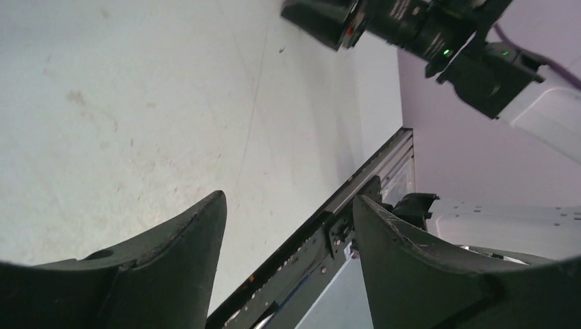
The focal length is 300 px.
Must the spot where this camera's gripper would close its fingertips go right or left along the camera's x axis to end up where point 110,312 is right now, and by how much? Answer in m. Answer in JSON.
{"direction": "left", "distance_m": 0.035}

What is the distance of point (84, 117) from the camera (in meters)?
0.23

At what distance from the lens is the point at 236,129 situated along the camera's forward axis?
34.2cm

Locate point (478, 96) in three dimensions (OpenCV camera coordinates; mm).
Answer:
(203, -75, 318)

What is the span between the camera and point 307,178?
1.492 feet

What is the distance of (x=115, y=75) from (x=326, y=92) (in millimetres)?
302

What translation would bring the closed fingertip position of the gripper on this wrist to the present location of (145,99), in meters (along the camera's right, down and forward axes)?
(-0.129, -0.077, 0.112)

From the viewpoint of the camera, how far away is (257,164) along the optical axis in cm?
37.3

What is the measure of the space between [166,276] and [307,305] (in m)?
0.46

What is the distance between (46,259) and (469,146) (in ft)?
2.54

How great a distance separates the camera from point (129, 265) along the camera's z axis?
63 millimetres

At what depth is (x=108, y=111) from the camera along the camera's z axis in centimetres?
24.0

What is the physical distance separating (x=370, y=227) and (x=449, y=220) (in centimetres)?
37.7

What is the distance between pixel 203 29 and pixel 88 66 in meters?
0.12

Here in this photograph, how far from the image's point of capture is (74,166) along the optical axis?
0.23 m

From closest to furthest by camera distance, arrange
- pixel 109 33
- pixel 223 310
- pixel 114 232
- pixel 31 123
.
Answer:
1. pixel 31 123
2. pixel 109 33
3. pixel 114 232
4. pixel 223 310

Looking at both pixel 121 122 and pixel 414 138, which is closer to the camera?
pixel 121 122

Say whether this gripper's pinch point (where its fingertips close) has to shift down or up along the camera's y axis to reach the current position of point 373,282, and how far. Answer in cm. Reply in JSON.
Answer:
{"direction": "down", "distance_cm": 2.7}

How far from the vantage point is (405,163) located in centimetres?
74.9

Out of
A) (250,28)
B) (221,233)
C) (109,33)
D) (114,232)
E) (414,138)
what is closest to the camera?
(221,233)

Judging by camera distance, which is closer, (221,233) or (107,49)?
(221,233)

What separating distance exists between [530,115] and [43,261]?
0.46 m

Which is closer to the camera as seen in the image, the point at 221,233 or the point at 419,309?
the point at 419,309

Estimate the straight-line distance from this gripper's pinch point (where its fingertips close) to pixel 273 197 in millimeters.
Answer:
256

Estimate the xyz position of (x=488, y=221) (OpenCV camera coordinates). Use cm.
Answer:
(26.6, 7.6, 39.6)

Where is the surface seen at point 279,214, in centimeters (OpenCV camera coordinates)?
(-1.7, 6.9, 41.7)

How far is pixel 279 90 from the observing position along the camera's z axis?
0.39m
